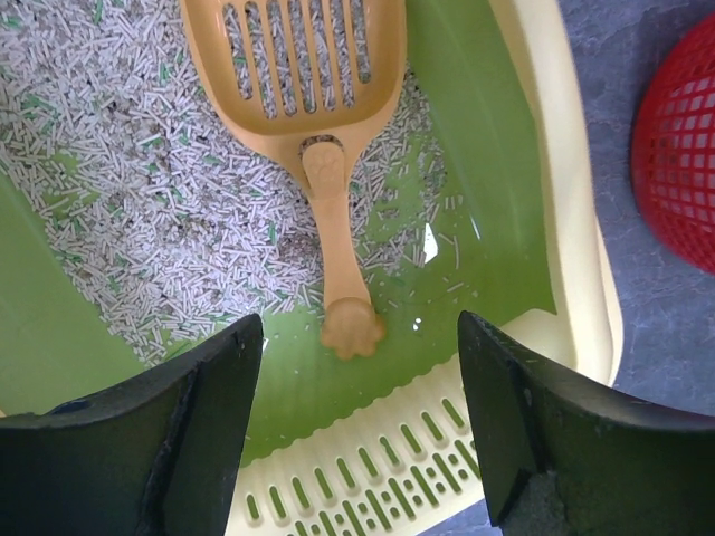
How far back from the lens is the orange slotted scoop located at (330, 212)?
1. 516 mm
2. 237 mm
Answer: 2
nearer the camera? the surface at (114, 160) or the surface at (629, 126)
1. the surface at (629, 126)
2. the surface at (114, 160)
Answer: 2
Depth to the surface at (434, 106), please.
1. 409 mm
2. 252 mm
Answer: 2
Am I right that the surface at (514, 487) is closer to the camera than the surface at (441, 334), or not?
1. No
2. Yes
Answer: 2
From where this photo was taken, how far away is the surface at (426, 300)?
1. 422 mm
2. 286 mm
3. 622 mm
Answer: 2
I'd like to know the distance between the surface at (514, 487) and the orange slotted scoop located at (330, 212).
1. 79 mm
2. 171 mm
3. 37 mm
4. 371 mm
Answer: 2
How much distance separates the camera from the surface at (415, 409)?
1. 216 mm
2. 380 mm
3. 70 mm
4. 123 mm
Answer: 1
